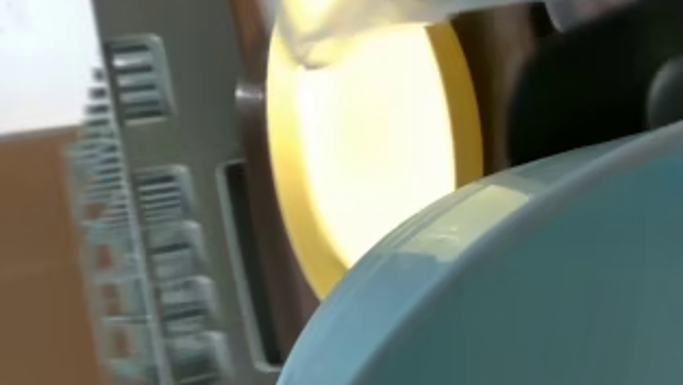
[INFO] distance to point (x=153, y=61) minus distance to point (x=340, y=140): 11.5 centimeters.
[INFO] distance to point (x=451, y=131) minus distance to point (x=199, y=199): -22.3 centimeters.
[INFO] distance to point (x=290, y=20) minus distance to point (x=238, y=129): -13.1 centimeters.
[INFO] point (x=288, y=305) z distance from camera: 48.6 centimeters.
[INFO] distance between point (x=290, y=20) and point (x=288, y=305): 20.1 centimeters.
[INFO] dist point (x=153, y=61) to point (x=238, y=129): 7.6 centimeters.
